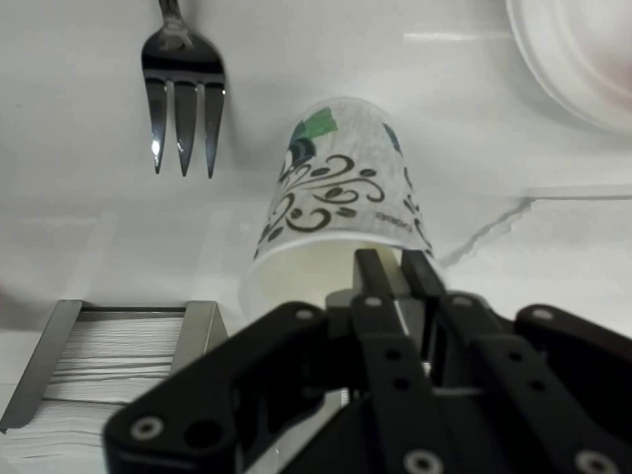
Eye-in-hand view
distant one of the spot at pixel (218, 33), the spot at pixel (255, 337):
spot at pixel (218, 33)
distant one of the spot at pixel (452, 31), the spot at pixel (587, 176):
spot at pixel (587, 176)
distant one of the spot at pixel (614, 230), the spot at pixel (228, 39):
spot at pixel (614, 230)
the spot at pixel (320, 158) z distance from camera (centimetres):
21.6
